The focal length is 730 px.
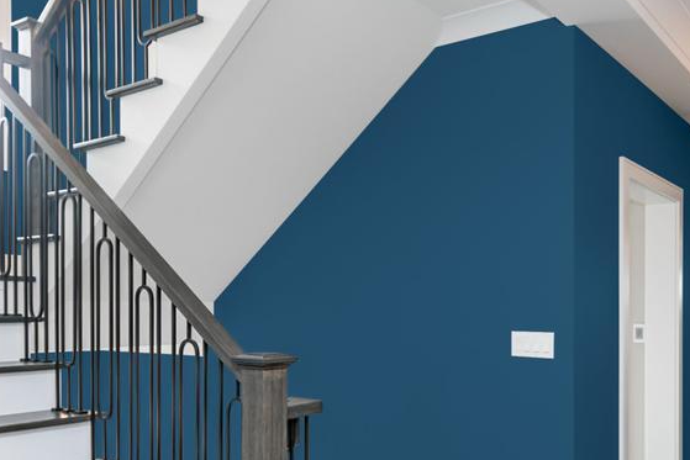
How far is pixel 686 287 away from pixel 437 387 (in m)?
2.15

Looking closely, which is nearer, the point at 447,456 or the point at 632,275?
the point at 447,456

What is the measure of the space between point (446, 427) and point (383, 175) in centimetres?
134

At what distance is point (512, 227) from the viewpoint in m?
3.31

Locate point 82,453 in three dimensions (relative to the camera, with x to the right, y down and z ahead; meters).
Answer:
(-1.01, 0.88, 2.89)

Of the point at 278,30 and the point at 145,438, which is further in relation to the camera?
the point at 145,438

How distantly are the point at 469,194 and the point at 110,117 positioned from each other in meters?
1.76

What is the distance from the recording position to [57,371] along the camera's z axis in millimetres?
3118

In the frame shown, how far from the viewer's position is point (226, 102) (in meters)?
3.36

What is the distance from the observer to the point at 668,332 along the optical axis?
433 cm

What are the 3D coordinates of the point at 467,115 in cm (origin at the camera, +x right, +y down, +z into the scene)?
(60, -55, 354)

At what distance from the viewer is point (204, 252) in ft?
13.7

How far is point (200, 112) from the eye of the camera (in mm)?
3337

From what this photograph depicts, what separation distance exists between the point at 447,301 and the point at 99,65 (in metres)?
2.09

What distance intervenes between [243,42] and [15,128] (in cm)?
137

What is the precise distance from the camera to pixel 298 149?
3.86 metres

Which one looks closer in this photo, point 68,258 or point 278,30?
point 278,30

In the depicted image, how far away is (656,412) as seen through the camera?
14.1 feet

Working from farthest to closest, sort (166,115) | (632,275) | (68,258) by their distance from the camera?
(632,275) > (68,258) > (166,115)

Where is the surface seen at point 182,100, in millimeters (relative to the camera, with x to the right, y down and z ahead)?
(-644, -512, 3125)

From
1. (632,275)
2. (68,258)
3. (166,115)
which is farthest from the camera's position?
(632,275)

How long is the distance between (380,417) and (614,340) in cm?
126

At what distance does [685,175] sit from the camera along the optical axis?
465cm
